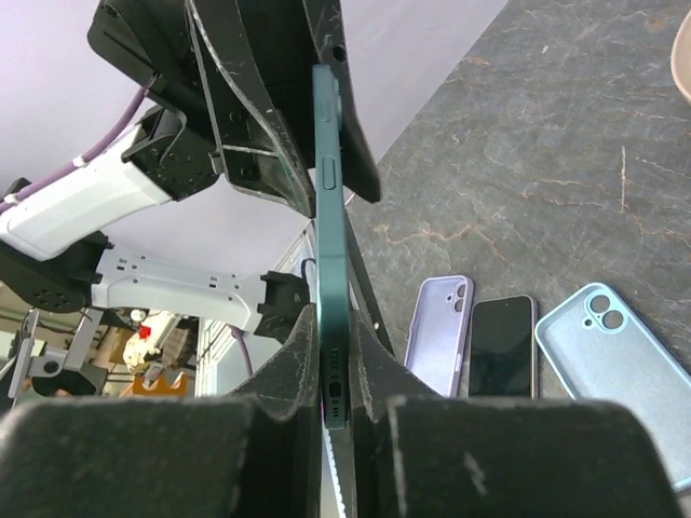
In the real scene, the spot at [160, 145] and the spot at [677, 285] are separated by 40.6 centimetres, point to point.
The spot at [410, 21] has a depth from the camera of 67.6 centimetres.
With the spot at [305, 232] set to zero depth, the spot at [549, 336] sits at -50.5 centimetres.
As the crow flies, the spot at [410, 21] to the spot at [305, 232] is 43.2 centimetres.
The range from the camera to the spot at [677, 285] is 31.5 centimetres.
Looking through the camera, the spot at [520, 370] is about 38.2 centimetres away.
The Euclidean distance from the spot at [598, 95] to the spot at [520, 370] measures 29.4 centimetres.
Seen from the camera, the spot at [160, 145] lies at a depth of 32.0 centimetres.
